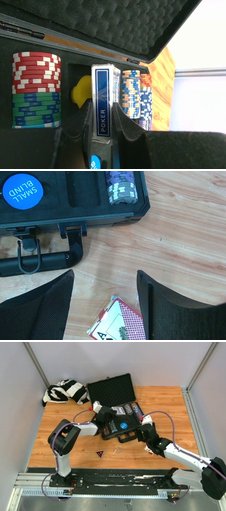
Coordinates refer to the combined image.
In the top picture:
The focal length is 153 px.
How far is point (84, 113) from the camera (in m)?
0.106
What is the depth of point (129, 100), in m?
0.232
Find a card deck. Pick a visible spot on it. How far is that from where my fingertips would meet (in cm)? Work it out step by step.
Where the fingertips would meet: pixel (103, 105), depth ≈ 14.9 cm
Card deck: pixel (103, 100), depth ≈ 12.6 cm
Forward = object depth - fingertip depth = 12.6 - 14.9 = -2.3 cm
Right of the fingertips ≈ 0.0 cm
Down from the fingertips ≈ -0.7 cm
Distance = √(forward² + right² + down²) = √((-2.3)² + 0.0² + (-0.7)²) = 2.4 cm
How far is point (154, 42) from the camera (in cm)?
30.2
